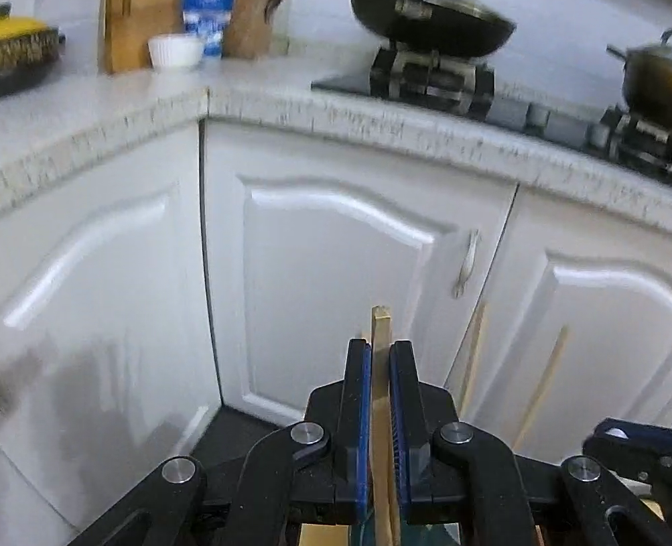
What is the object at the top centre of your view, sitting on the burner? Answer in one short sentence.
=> It is a dark wok or pan.
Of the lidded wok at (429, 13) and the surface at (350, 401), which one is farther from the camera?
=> The lidded wok at (429, 13) is the farther one.
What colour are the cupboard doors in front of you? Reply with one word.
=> White
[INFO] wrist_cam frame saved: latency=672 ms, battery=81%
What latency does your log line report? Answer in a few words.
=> 672 ms
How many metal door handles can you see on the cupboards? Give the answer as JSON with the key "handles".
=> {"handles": 1}
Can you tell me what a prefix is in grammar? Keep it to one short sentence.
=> A prefix is a group of letters added to the start of a word to change its meaning.
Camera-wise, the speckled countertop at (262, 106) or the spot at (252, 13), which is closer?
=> I'd say the speckled countertop.
